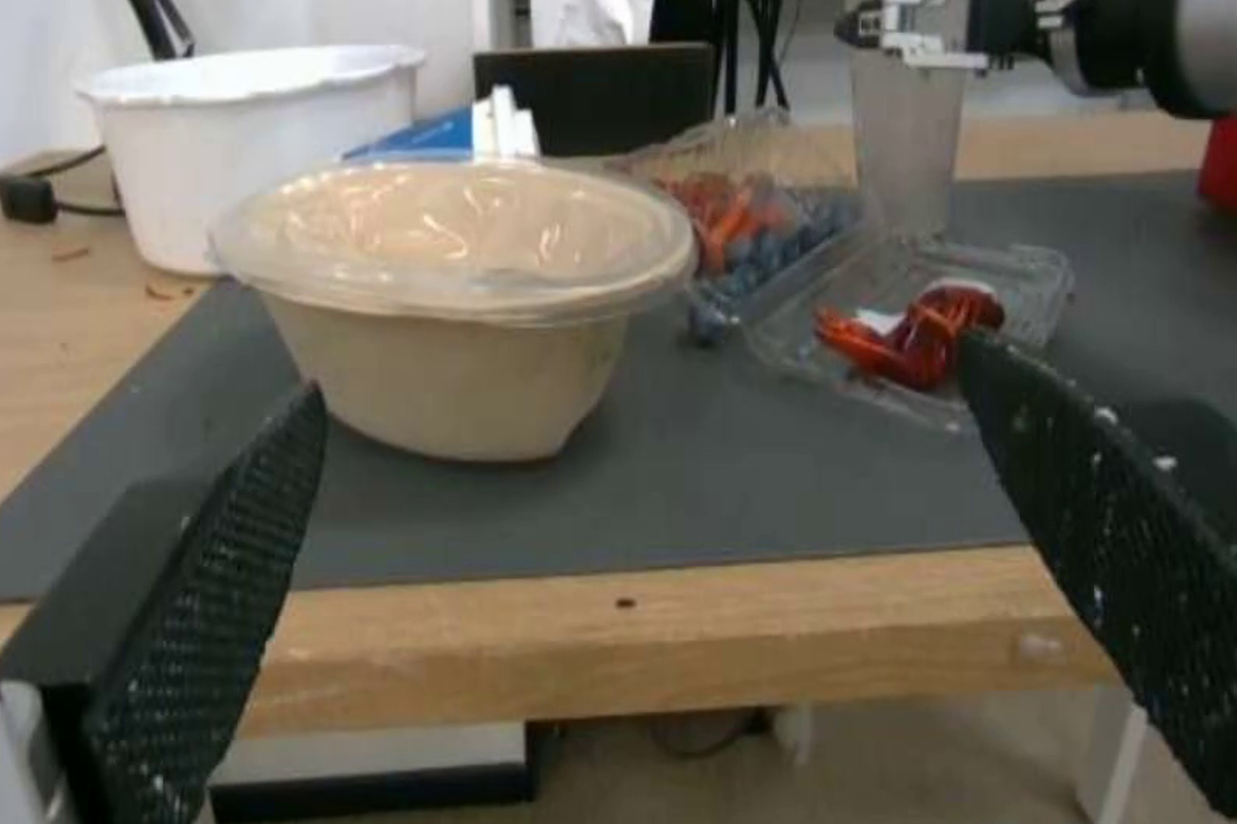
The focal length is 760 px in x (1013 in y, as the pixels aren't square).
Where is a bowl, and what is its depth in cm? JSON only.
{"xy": [457, 300], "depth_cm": 23.6}
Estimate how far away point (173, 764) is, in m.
0.077
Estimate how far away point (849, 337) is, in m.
0.338
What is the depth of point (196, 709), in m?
0.081
